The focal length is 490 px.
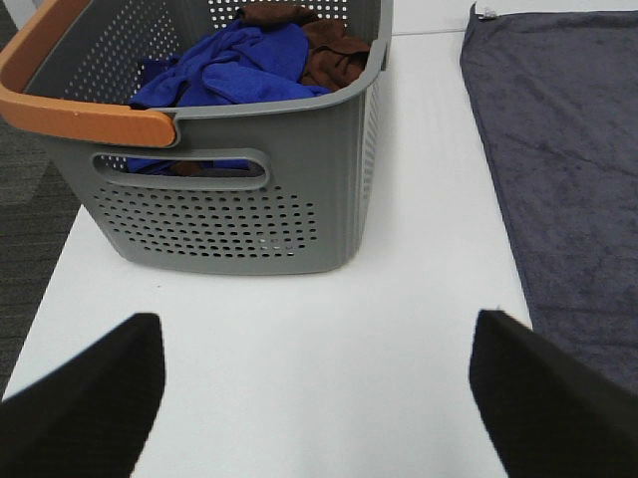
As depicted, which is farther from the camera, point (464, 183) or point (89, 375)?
point (464, 183)

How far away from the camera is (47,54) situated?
1.256 feet

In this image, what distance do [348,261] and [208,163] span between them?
0.150 meters

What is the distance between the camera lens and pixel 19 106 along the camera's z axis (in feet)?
0.994

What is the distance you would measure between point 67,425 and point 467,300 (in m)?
0.371

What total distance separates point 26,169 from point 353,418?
1.564 m

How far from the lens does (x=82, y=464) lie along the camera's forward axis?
81mm

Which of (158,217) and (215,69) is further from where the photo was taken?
(215,69)

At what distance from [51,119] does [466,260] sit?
335 mm

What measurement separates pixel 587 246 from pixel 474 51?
0.326 meters

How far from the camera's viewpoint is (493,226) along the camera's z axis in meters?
0.456

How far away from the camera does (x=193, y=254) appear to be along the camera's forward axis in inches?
16.37

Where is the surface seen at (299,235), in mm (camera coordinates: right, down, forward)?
(-14, 14, 385)

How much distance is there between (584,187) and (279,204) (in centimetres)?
31.1

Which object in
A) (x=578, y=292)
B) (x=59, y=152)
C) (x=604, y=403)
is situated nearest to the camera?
(x=604, y=403)

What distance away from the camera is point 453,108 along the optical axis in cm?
57.7

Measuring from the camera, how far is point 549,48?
2.105 feet

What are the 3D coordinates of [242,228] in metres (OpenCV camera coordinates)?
(-0.057, 0.009, 0.377)

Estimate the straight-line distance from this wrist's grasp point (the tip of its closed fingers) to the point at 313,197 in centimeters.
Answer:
23.5

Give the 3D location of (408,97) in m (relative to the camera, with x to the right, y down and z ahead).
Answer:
(0.110, -0.146, 0.597)

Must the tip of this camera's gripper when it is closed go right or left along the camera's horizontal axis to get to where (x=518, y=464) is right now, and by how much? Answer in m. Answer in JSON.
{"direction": "right", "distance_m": 0.040}

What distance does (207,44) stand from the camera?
58.0cm

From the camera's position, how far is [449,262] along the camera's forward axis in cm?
43.4

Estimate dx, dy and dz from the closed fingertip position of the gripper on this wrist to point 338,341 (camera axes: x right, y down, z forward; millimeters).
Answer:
(17, 67, 271)

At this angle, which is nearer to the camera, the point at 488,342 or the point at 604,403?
the point at 604,403

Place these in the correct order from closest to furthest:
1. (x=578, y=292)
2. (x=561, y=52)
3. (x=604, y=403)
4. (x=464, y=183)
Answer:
(x=604, y=403)
(x=578, y=292)
(x=464, y=183)
(x=561, y=52)

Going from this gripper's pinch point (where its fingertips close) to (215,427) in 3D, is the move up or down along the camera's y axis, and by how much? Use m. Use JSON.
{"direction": "down", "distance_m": 0.119}
